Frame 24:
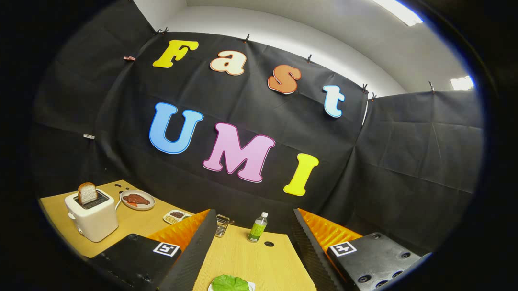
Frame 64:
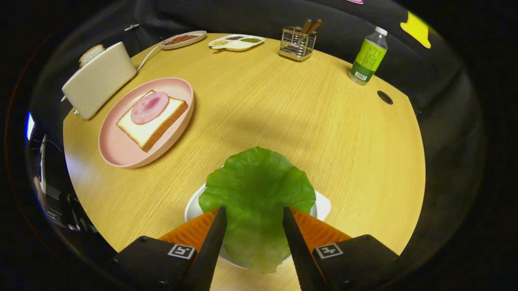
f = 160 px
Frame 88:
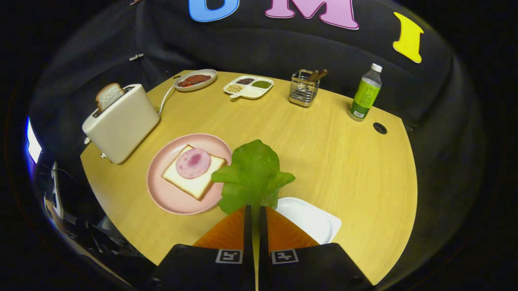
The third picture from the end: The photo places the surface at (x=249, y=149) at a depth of 84.8 cm.
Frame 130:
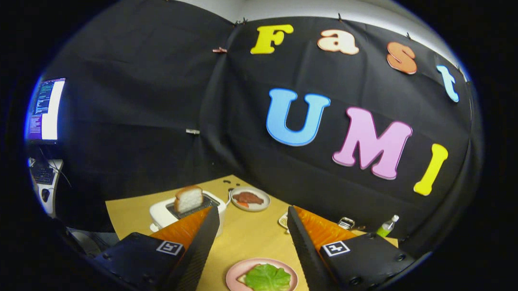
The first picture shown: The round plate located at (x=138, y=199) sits 58.8 cm from the camera.
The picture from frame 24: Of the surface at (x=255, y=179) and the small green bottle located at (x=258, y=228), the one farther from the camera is the surface at (x=255, y=179).
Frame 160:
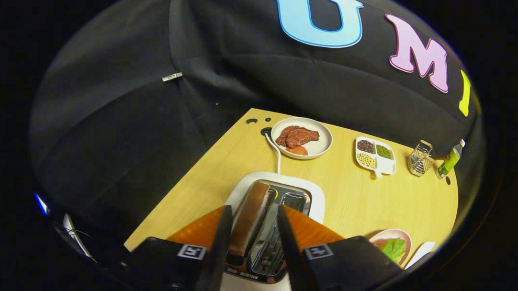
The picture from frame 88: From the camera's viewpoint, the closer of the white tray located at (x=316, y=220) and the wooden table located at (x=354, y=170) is the white tray.
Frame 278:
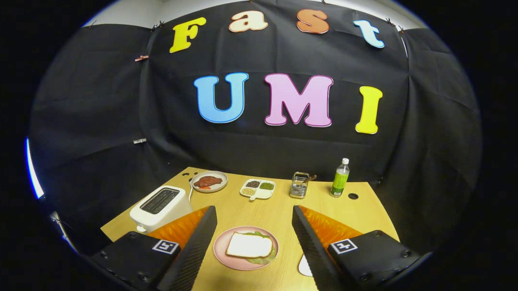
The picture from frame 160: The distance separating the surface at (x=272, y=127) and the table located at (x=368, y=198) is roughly 41.2 cm.
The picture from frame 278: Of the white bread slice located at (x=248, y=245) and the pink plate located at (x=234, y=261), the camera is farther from the white bread slice.
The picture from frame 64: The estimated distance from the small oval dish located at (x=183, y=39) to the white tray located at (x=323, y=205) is 73.0 cm.
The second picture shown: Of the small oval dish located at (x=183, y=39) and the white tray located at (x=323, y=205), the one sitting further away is the small oval dish.
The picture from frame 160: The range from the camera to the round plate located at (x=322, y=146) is 45.8 cm.
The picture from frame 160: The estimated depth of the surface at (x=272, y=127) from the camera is 55.8 cm.
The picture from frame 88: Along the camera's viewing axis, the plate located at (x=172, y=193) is 26.6 cm out.
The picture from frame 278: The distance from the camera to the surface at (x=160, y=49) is 74.1 cm.
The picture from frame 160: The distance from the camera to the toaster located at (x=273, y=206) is 16.7 cm.
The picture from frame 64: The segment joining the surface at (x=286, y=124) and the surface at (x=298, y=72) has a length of 18.8 cm.
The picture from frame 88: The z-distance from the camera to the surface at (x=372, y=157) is 31.9 cm.
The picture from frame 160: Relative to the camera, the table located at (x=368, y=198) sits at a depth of 30.5 cm.
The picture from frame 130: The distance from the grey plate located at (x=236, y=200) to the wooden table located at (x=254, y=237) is 23.3 cm.
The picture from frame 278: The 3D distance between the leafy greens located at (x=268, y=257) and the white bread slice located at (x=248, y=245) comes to 7.3 cm.
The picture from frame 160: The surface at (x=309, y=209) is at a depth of 16.2 cm.
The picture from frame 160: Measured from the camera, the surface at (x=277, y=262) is 11.0 cm away.
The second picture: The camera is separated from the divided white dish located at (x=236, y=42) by 38.3 cm.
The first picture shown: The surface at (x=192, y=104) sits 81.3 cm from the camera.
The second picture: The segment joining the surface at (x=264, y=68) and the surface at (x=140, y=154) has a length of 32.3 cm.
